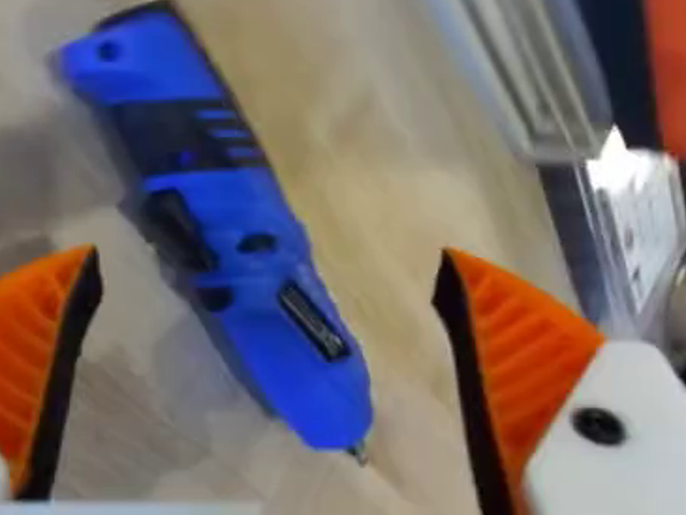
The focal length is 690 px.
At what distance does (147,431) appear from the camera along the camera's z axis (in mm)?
264

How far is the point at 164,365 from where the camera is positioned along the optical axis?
266 mm

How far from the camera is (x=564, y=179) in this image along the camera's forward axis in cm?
46.4

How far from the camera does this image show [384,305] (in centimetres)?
36.7

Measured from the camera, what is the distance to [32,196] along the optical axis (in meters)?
0.215

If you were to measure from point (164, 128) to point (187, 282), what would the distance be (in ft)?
0.250

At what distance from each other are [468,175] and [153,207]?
23.1cm

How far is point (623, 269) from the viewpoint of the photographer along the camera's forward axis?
509 millimetres

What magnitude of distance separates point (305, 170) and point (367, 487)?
179mm

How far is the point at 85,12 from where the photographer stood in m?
0.218

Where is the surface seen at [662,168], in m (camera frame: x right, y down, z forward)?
(0.230, -0.066, 0.531)

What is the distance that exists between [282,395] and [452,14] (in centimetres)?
21.4

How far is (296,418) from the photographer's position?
285 mm

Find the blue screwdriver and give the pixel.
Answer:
(211, 234)

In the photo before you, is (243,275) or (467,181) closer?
(243,275)

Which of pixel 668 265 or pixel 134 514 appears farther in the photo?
pixel 668 265

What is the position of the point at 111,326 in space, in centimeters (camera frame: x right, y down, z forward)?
(-8.5, 2.5, 24.5)

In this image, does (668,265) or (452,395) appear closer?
(452,395)
